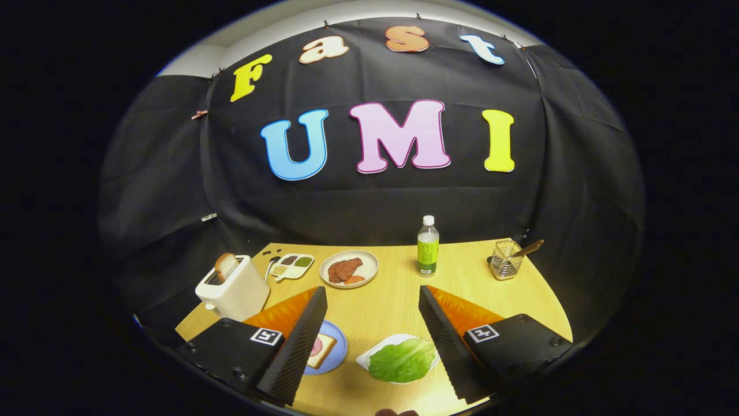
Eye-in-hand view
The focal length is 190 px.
Is the blue plate at column 340, row 346 farther from the camera than the divided dish at column 291, row 266, or is it the other way around?
I'd go with the divided dish.

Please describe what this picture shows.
A fisheye view from a gripper shows a light wooden table holding a toaster, a bottle, a wire basket and several dishes of food, in front of a black curtain decorated with colourful letters.

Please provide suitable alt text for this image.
A two-jawed gripper faces a table of food items before a black backdrop with colourful letters.

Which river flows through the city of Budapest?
The Danube.

what is distance of pixel column 232, row 308 to the camera
(in cm) No need to be exact.
Roughly 29 cm.

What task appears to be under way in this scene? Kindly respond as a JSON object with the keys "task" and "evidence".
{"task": "food preparation, possibly making a sandwich", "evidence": ["bread in a toaster", "leafy greens on a dish", "brown meat-like pieces on a plate", "open gripper jaws above the table"]}

